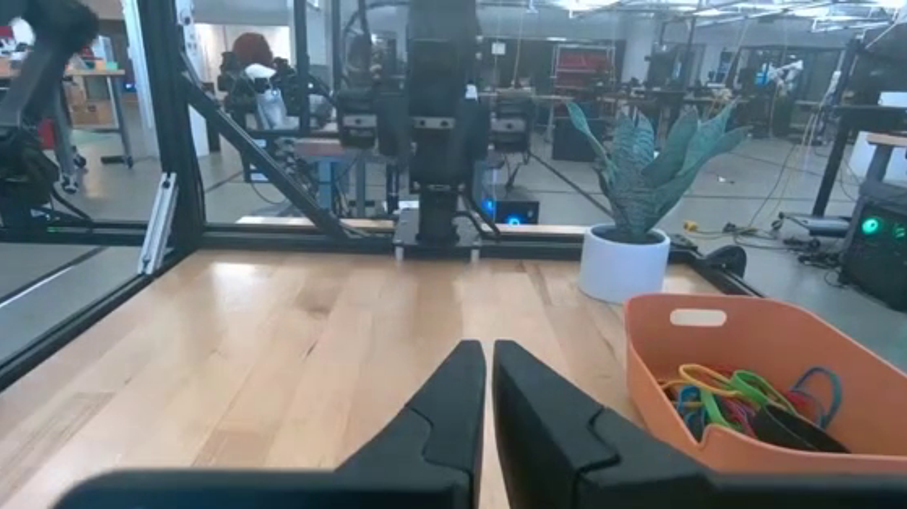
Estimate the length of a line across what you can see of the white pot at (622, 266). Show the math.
Actual size: about 9.7 cm
Edges: (580, 262), (666, 268)
Size in pixels = sqrt((666 - 580)^2 + (268 - 262)^2) = 86 px
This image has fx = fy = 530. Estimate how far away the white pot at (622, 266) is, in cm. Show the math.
Distance = focal length * actual size / size in pixels = 530 * 9.7 / 86 = 59.8 cm
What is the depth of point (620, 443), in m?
0.07
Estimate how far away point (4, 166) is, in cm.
74.7
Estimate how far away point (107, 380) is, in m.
0.44
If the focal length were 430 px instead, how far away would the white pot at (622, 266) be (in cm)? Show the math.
Distance = focal length * actual size / size in pixels = 430 * 9.7 / 86 = 48.5 cm
